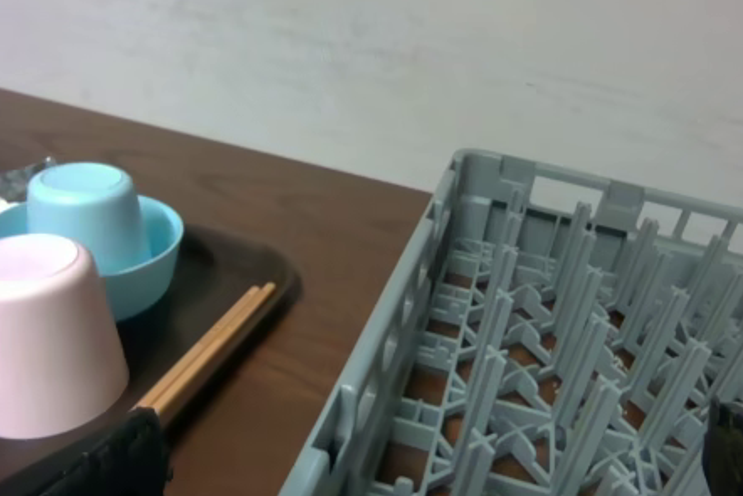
How far does the light blue bowl at (135, 284) sit to either side of the jaws? (in millimetres) Use a full sentence. Answer: Lining my fingers up with the light blue bowl at (135, 284) takes a sideways move of 181 mm left.
After a 500 mm push forward along its pointing axis, is the end effector still shy of the light blue bowl at (135, 284)? Answer: No
